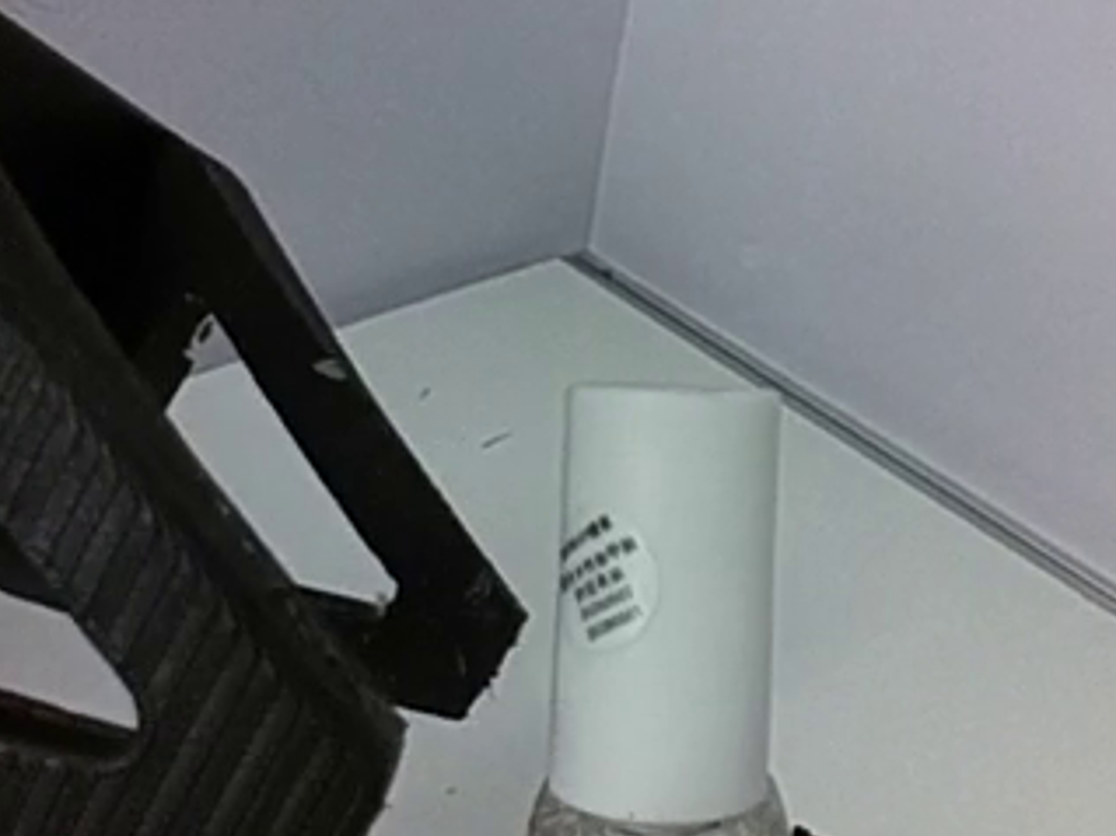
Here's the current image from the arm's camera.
**Looking at the white cap located at <662, 718>, how wide is it?**
about 0.014 m

**Estimate the actual length of the white cap located at <662, 718>.**
about 0.030 m

